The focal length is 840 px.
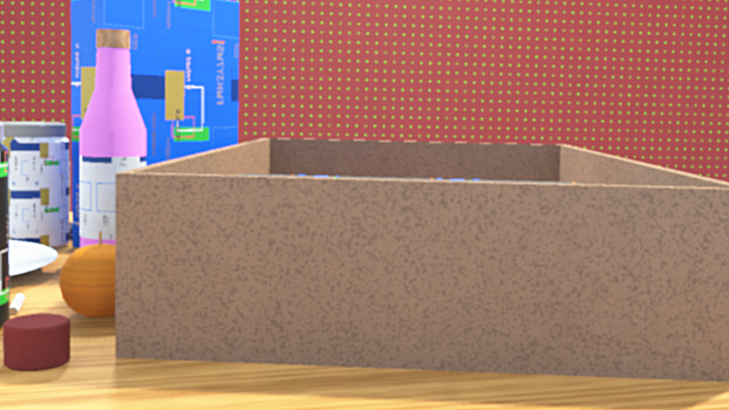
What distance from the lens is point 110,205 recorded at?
761 millimetres

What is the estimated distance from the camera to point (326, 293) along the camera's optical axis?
53.7 cm

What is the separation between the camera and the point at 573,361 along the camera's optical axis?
53.6 centimetres

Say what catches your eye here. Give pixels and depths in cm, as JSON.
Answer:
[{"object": "bottle", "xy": [108, 137], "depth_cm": 75.3}, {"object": "cylinder", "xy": [36, 342], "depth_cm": 51.3}]

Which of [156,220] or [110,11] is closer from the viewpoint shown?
[156,220]

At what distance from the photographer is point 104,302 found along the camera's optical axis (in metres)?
0.624

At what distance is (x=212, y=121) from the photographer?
102.1 centimetres

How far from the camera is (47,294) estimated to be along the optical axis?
2.353ft

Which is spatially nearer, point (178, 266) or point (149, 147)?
point (178, 266)

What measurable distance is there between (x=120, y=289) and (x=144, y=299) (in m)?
0.017

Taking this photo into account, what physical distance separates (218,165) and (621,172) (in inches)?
15.08

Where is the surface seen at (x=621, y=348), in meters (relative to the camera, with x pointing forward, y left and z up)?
(0.534, -0.160, -0.089)

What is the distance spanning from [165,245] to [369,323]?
13.9 centimetres

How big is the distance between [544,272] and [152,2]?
597 mm

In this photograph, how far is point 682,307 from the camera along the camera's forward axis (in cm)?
52.9

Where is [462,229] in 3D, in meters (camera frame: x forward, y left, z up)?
(0.529, -0.061, -0.015)

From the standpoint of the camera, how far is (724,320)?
52.9 centimetres
